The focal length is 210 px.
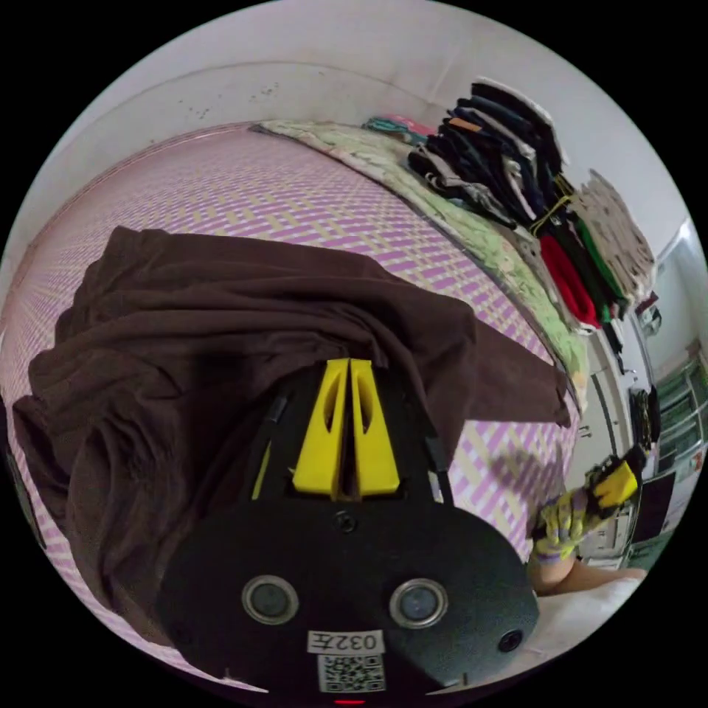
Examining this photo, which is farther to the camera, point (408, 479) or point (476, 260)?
point (476, 260)

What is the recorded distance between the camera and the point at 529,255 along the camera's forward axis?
1.262 ft

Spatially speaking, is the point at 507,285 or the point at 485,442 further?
the point at 507,285

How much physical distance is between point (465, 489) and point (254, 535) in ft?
0.759

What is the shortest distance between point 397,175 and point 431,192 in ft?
0.346

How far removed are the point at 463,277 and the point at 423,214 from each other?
208 millimetres

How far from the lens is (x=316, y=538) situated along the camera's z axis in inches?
1.63

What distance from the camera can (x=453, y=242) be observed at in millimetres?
394

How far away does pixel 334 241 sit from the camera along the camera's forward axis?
0.920 feet

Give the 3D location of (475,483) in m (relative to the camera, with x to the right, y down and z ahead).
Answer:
(0.136, 0.141, 0.193)

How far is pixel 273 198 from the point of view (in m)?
0.307

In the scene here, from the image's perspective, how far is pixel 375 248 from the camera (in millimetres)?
299

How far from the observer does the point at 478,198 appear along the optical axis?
1.345ft

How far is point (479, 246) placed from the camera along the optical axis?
1.243 ft

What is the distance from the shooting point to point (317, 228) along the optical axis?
287 mm

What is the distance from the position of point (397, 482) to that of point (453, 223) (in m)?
0.536

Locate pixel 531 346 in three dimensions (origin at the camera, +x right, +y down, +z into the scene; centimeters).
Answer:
(35.2, -3.1, 33.2)

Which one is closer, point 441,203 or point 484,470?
point 484,470

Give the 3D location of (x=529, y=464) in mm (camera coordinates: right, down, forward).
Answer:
(257, 154, 222)

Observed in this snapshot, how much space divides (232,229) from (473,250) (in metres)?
0.469

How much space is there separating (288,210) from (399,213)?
0.241 m

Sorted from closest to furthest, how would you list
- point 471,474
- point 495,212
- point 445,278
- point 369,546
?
point 369,546
point 471,474
point 445,278
point 495,212

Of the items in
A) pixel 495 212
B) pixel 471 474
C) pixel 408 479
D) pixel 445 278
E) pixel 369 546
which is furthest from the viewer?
pixel 495 212
